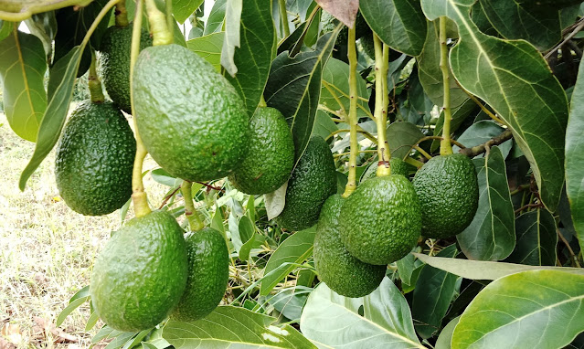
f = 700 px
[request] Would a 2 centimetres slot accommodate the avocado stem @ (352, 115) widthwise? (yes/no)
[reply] Yes.
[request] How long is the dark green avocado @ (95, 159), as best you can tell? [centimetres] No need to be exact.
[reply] 9 centimetres.
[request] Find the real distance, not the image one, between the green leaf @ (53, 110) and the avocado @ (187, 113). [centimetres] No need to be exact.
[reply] 13 centimetres.
